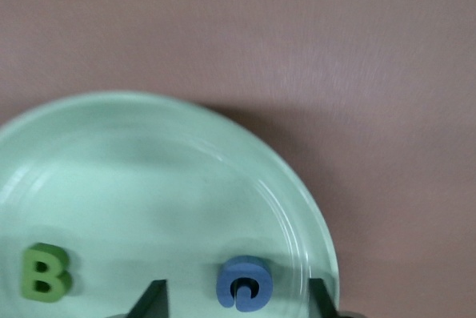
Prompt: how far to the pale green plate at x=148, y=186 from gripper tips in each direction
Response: 1.8 inches to the left, 2.2 inches up and 0.2 inches forward

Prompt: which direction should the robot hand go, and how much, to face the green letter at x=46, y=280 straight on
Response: 4.2 inches to the left and 0.1 inches up

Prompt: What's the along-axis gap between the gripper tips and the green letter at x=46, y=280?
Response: roughly 0.3 inches

